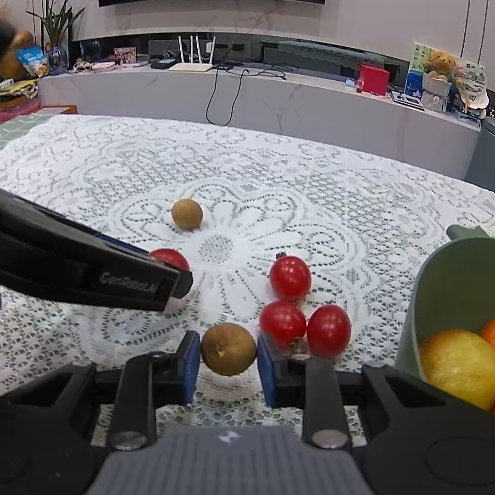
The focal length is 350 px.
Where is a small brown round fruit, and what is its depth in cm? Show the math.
Pixel: (229, 348)
Edge pixels: (228, 322), (228, 376)
Size in pixels = 376 - 322 = 54 px
Actual size ≈ 2.3 cm
Depth = focal length × actual size / size in pixels = 350 × 2.3 / 54 = 14.9 cm
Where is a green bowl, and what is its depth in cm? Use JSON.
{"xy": [464, 281], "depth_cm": 18.4}
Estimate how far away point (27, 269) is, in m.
0.085
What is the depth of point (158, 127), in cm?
51.7
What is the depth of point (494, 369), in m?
0.130
